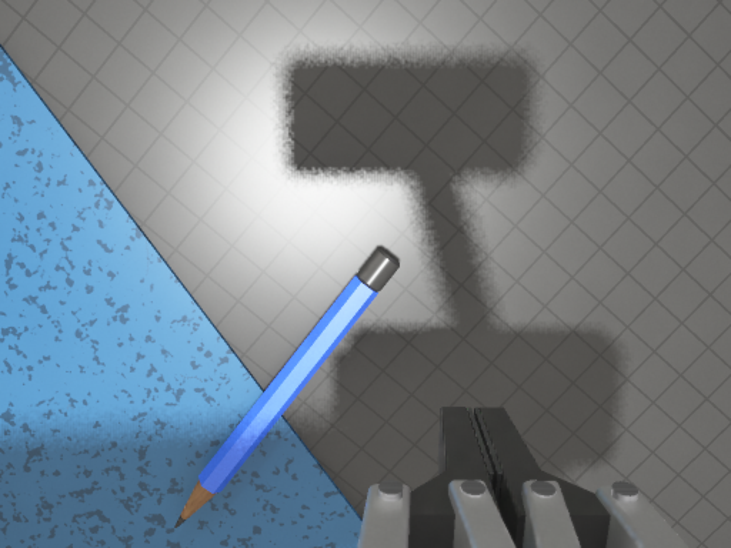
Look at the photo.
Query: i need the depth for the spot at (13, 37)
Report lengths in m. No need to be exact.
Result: about 0.21 m
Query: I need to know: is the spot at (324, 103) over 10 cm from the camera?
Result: yes
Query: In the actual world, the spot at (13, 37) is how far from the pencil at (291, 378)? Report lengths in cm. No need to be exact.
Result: about 14 cm
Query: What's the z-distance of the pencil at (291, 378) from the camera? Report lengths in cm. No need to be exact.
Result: about 22 cm
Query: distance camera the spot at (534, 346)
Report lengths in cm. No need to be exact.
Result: about 23 cm
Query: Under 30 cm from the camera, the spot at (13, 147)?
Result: yes
